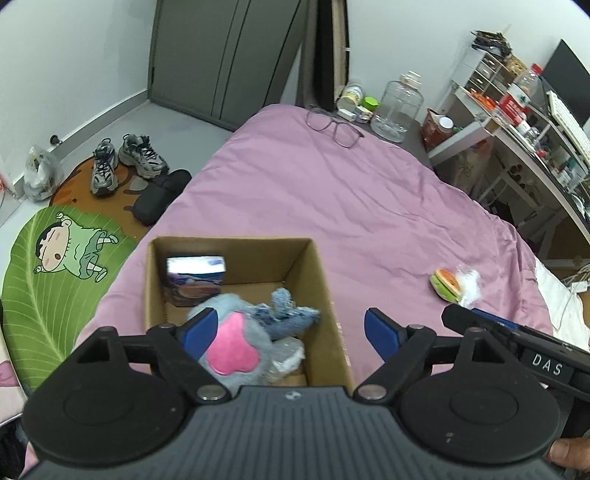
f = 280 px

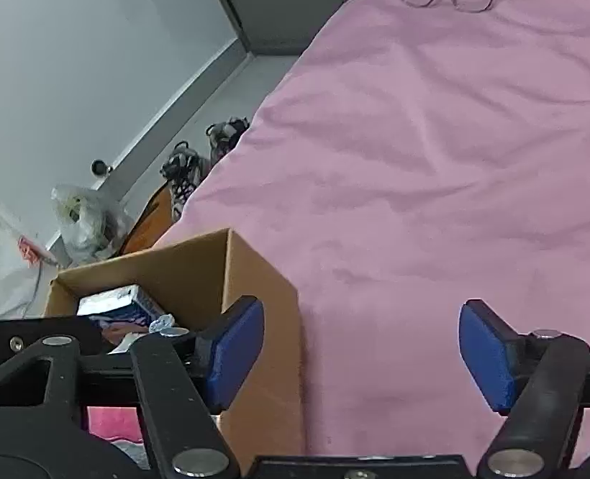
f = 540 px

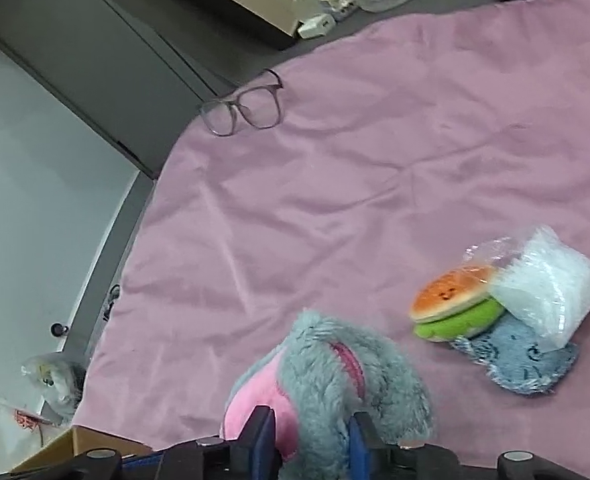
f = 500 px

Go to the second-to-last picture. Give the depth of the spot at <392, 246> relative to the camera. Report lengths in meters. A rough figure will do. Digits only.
0.37
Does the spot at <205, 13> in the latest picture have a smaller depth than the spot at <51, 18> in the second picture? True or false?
True
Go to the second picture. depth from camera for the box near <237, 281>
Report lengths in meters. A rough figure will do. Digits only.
0.29
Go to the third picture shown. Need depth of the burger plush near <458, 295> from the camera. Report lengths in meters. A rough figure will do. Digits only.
0.27
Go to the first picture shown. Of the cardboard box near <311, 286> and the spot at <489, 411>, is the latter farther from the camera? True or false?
False
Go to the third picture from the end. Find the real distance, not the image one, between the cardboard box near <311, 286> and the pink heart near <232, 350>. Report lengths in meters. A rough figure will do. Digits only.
0.10
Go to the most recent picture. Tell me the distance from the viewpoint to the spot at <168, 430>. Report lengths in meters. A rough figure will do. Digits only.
0.41
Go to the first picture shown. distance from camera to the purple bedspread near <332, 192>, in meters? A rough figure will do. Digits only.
0.47
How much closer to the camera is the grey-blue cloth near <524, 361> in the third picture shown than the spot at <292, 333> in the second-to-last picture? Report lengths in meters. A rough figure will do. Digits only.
0.09
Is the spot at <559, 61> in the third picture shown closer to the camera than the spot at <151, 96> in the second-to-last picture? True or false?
True
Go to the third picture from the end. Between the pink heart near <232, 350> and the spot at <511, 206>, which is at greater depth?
spot at <511, 206>
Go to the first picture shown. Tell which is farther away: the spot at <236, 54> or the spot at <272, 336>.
spot at <236, 54>
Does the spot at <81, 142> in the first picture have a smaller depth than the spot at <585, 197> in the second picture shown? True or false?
False
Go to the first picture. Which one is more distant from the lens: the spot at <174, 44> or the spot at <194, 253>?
spot at <174, 44>
